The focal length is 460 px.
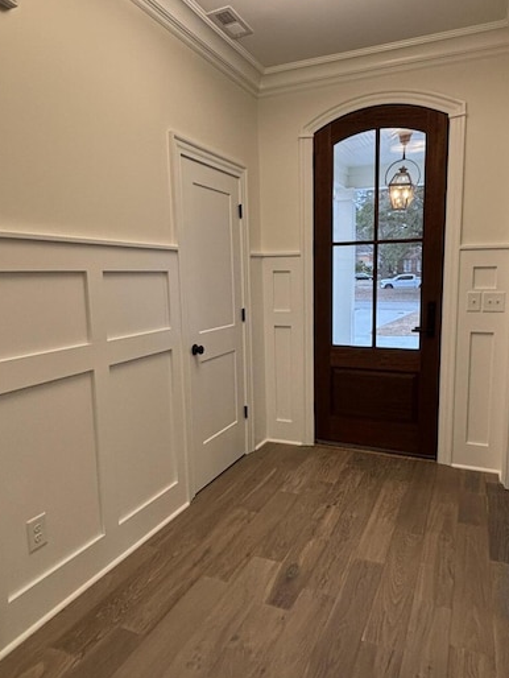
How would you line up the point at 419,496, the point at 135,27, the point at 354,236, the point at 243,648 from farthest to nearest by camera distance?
the point at 354,236 → the point at 419,496 → the point at 135,27 → the point at 243,648

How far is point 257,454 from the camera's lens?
3.41 meters

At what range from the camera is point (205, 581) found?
203cm

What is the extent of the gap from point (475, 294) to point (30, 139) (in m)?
2.53

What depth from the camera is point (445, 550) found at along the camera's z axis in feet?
7.04

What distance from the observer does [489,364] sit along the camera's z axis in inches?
113

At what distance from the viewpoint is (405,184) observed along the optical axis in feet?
9.82

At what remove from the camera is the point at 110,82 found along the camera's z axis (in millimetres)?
2063

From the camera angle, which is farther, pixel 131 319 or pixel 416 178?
pixel 416 178

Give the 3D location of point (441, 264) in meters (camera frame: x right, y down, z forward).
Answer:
(1.22, -0.48, 2.94)

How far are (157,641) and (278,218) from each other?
8.72ft

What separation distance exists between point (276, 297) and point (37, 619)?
2.40 metres

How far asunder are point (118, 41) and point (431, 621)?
277 centimetres

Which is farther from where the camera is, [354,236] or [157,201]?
[354,236]

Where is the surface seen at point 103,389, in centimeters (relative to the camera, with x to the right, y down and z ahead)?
(-67, 23, 209)

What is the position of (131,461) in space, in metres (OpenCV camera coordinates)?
(-0.59, 0.60, 2.28)

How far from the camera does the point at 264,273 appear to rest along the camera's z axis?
348 centimetres

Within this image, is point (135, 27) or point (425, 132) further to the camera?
point (425, 132)

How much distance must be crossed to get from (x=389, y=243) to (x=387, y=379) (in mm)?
946

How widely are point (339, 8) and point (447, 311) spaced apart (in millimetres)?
1844

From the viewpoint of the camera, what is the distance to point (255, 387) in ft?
11.4

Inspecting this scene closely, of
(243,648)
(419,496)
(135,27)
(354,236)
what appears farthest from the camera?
(354,236)

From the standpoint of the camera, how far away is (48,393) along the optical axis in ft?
6.04
